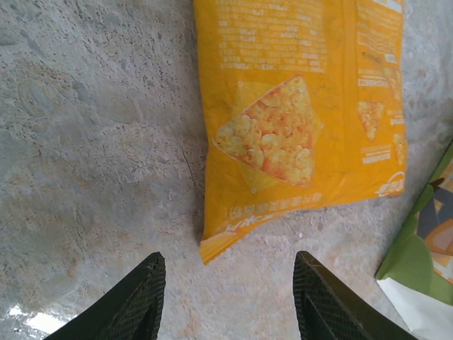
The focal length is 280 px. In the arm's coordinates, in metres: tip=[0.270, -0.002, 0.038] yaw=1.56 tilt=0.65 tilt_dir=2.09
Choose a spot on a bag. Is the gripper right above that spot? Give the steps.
Bag: at (301, 74)
Spot straight below the gripper: (196, 242)
Offset right in the picture ≈ 0.040 m
Offset up in the picture ≈ 0.068 m
Picture right, in the arm's axes = (cos(yaw), sin(yaw)) = (cos(1.56), sin(1.56)) = (0.011, 1.000)
Picture up, in the arm's axes = (-sin(yaw), cos(yaw)) = (-1.000, 0.011)
Move = offset right × picture right + offset up × picture up = 0.040 × (0.011, 1.000) + 0.068 × (-1.000, 0.011) = (-0.068, 0.041) m
Goal = tip + move = (0.270, -0.002) + (-0.068, 0.041) = (0.202, 0.039) m
Distance to move = √((-0.068)² + 0.041²) = 0.079 m
Lined up (within 0.02 m)? 0.079 ≥ 0.02, so no
